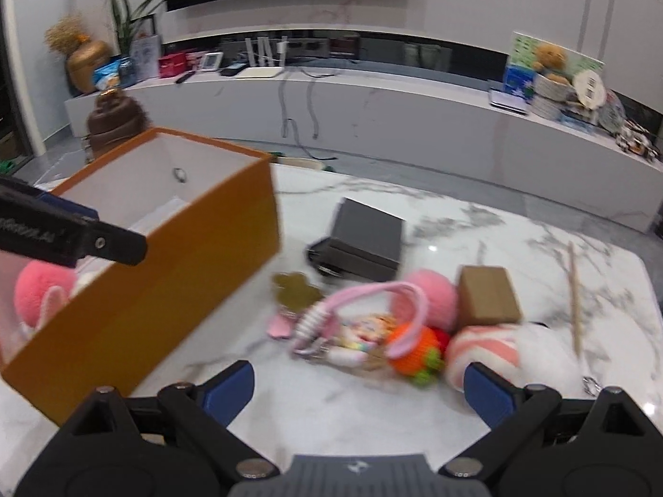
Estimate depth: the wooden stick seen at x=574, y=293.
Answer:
0.357m
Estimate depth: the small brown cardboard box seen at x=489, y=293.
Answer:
0.276m
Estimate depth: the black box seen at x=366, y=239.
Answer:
0.340m
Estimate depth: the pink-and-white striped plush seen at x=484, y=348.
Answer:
0.232m
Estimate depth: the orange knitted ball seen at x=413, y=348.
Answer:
0.264m
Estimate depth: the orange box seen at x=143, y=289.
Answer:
0.236m
